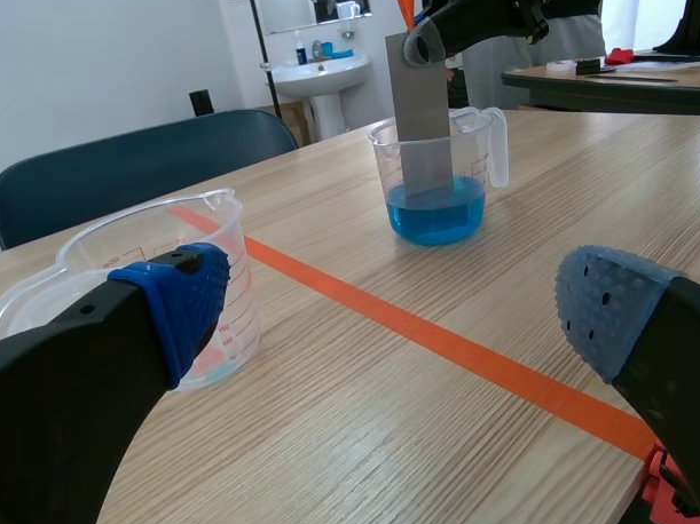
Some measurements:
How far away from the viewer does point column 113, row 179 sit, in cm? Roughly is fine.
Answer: 64
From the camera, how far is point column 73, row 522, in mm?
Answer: 68
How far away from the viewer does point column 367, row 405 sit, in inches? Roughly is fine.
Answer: 9
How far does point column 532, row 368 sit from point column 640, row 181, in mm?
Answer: 289
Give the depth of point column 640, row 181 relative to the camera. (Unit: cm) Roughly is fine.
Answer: 41
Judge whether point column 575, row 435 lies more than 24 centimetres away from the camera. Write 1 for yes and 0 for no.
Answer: 0
